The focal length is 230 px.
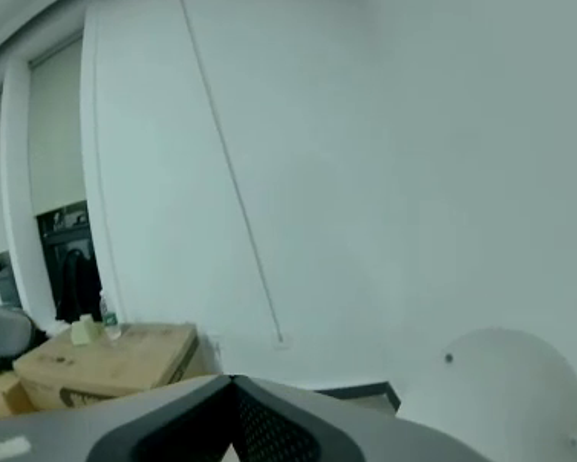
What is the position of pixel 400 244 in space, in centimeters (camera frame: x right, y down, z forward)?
(50.9, 4.8, 104.8)

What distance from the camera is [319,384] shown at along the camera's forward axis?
1.086 m

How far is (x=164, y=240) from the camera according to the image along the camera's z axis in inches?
39.23

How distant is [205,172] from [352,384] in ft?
4.306

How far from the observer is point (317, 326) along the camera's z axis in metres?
1.061

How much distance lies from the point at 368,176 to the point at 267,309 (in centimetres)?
74.9

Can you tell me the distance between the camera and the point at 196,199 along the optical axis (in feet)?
3.263

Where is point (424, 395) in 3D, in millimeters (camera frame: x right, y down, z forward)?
(645, 688, 837)

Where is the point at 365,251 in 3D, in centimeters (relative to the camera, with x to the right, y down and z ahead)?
(34.3, 8.6, 104.5)

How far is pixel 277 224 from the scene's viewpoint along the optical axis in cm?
102.0

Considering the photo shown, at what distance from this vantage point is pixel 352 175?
102.1 centimetres

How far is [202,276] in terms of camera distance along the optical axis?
3.337 feet

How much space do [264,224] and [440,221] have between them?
800mm

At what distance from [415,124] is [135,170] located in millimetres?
1290

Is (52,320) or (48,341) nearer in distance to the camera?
(48,341)

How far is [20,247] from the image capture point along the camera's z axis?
3.100 ft

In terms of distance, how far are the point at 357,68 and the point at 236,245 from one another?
3.219 ft

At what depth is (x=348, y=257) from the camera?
1.044 m

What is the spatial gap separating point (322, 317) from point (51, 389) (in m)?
1.197
